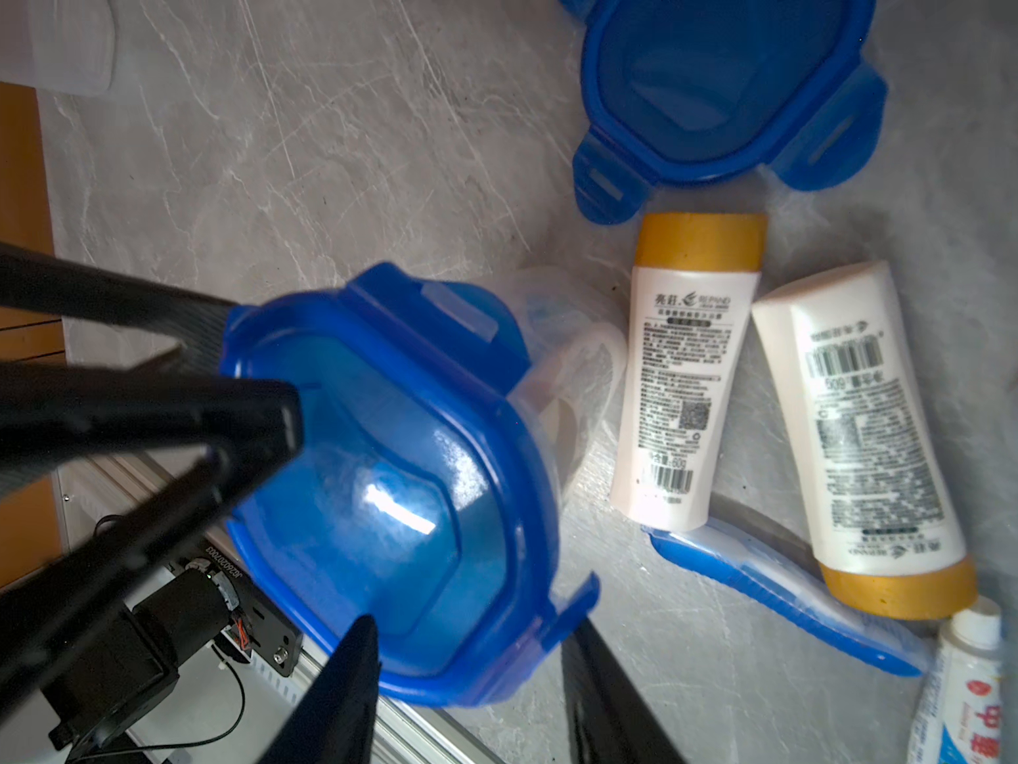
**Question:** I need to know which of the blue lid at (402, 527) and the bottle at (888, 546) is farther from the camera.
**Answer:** The bottle.

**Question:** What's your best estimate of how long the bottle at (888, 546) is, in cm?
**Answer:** 12.0 cm.

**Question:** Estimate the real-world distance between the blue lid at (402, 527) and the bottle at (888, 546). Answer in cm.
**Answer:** 17.5 cm.

